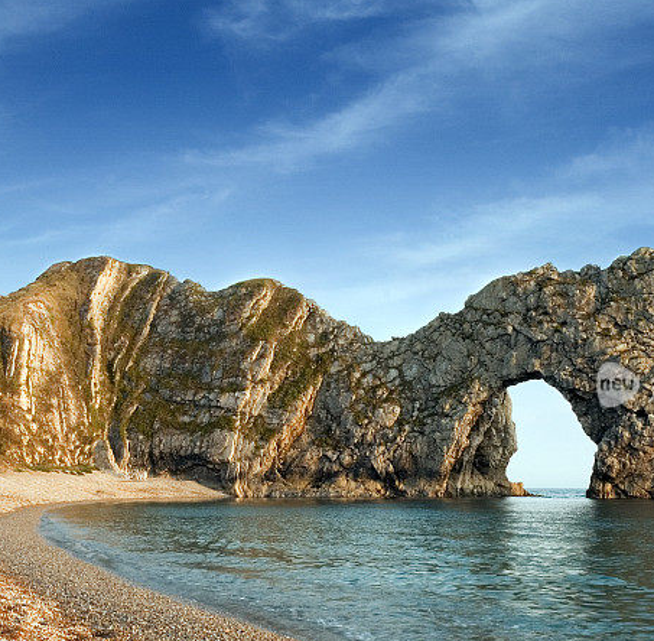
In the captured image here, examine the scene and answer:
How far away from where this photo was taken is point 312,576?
30.9 meters

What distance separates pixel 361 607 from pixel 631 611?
10568mm

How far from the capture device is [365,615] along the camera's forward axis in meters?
22.6

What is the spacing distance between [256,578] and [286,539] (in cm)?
1831

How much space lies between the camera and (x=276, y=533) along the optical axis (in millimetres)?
52089

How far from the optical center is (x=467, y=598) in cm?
2566

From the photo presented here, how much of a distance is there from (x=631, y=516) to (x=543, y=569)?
47.2m

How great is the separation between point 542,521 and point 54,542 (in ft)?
162

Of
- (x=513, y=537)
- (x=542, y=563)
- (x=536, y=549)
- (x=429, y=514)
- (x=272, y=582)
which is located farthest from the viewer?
(x=429, y=514)

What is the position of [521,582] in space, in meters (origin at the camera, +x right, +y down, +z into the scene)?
(9.58, 13.04, 29.51)

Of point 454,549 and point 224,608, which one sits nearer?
point 224,608

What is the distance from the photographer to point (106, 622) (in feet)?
62.7

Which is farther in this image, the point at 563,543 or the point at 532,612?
the point at 563,543

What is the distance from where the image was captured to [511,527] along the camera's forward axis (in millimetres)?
59277

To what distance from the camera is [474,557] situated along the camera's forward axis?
38.1 meters

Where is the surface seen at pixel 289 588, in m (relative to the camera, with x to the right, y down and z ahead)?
(-1.68, 12.46, 27.77)

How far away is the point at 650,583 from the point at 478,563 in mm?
9393

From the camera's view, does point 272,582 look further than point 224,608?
Yes

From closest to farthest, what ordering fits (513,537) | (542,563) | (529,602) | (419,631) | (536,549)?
1. (419,631)
2. (529,602)
3. (542,563)
4. (536,549)
5. (513,537)

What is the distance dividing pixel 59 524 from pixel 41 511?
15627 millimetres

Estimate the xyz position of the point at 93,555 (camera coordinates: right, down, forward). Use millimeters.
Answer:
(-13663, 14053, 36053)

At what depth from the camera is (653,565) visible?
117ft

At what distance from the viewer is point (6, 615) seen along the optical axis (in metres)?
18.5
